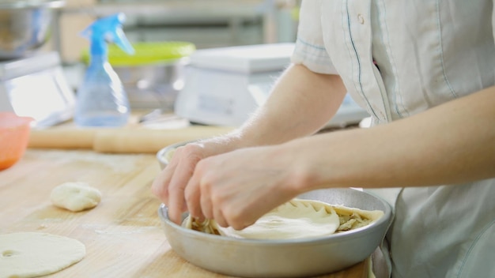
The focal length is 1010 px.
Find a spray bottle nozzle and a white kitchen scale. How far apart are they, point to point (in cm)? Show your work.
Spray bottle nozzle: pixel (107, 34), depth: about 204.9 cm
White kitchen scale: pixel (240, 84), depth: about 201.3 cm
Gap across the image: about 29.0 cm
Depth gap = 204.9 - 201.3 = 3.6 cm
Straight-line distance = sqrt(gap across the image^2 + depth gap^2) = sqrt(29.0^2 + 3.6^2) = 29.2 cm
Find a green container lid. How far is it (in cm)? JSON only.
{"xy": [146, 53], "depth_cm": 227.2}
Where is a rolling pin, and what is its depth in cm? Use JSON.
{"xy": [119, 138], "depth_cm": 188.7}
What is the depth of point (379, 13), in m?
1.39
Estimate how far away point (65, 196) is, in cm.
157.7
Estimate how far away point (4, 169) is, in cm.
179.4
